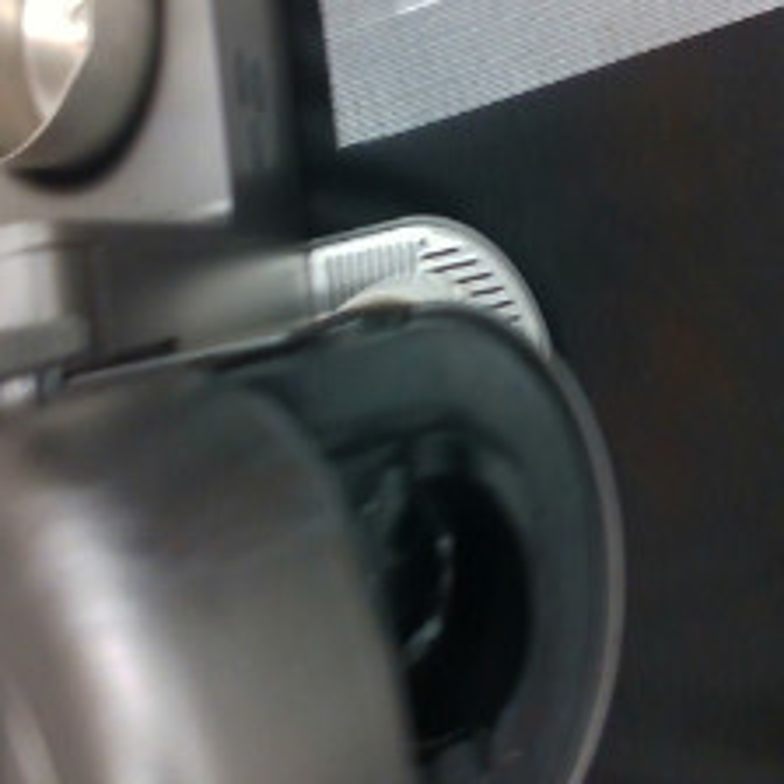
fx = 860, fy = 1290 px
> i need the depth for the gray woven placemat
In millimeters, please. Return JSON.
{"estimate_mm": 478}
